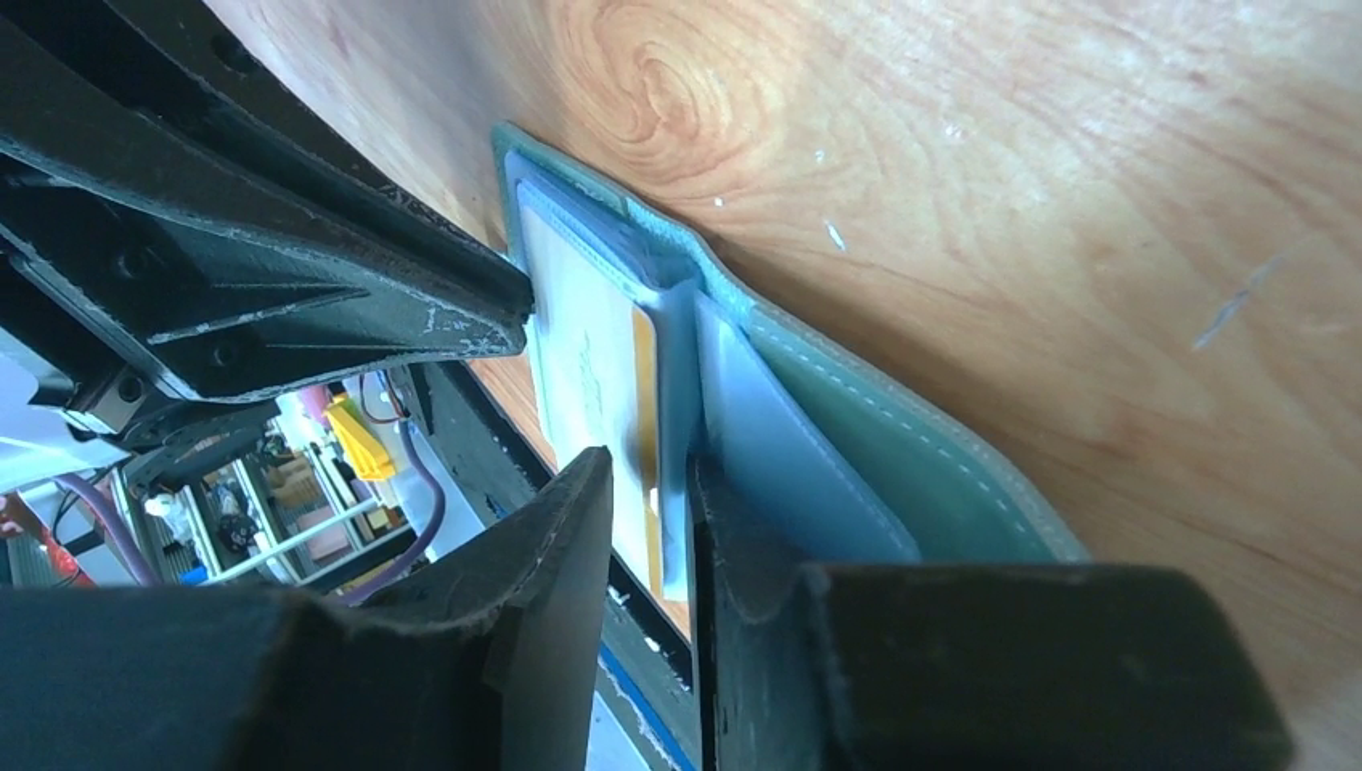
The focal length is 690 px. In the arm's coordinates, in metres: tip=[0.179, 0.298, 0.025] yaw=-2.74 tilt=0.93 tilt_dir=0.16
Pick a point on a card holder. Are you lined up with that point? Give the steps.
Card holder: pixel (977, 518)
Spot straight below the gripper: (646, 465)
Offset right in the image ≈ 0.065 m
Offset up in the image ≈ 0.038 m (measured in the arm's xy plane; from this camera angle, the point appears below the landing spot)
Image right, in the arm's axes = (cos(yaw), sin(yaw)) = (cos(-2.74), sin(-2.74)) = (-0.920, -0.391)
Image up, in the arm's axes = (-sin(yaw), cos(yaw)) = (0.391, -0.920)
Move = offset right × image right + offset up × image up = 0.065 × (-0.920, -0.391) + 0.038 × (0.391, -0.920) = (-0.045, -0.060) m
New position = tip + move = (0.179, 0.298) + (-0.045, -0.060) = (0.134, 0.238) m
Distance to move = √((-0.045)² + (-0.060)²) = 0.075 m
Lined up (within 0.02 m)? 0.075 ≥ 0.02, so no
